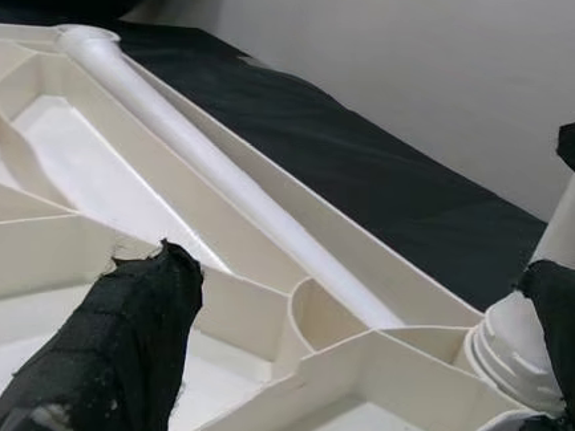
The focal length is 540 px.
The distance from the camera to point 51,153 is 0.34 meters.
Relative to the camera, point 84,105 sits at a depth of 0.39 meters.
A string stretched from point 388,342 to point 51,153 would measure 0.24 meters.
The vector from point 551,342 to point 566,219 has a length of 0.11 meters.
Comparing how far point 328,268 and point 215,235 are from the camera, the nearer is point 328,268.
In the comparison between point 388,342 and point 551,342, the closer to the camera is point 551,342.
